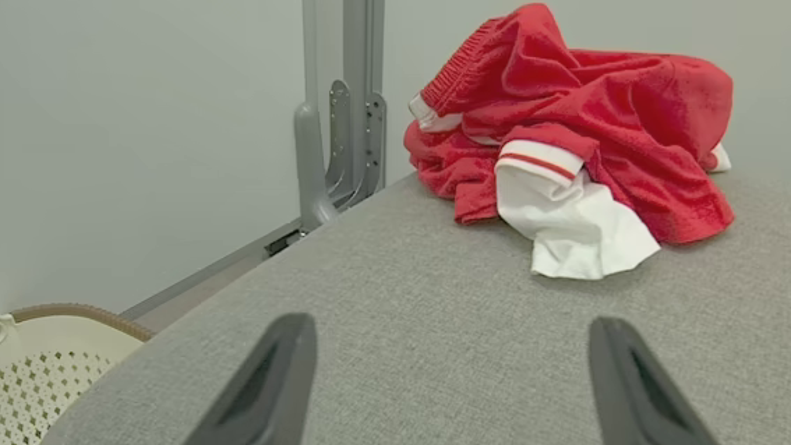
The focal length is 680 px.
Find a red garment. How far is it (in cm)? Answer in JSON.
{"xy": [631, 109], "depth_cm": 38.6}
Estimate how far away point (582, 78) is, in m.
0.41
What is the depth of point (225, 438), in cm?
8.0
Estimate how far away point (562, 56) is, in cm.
40.2
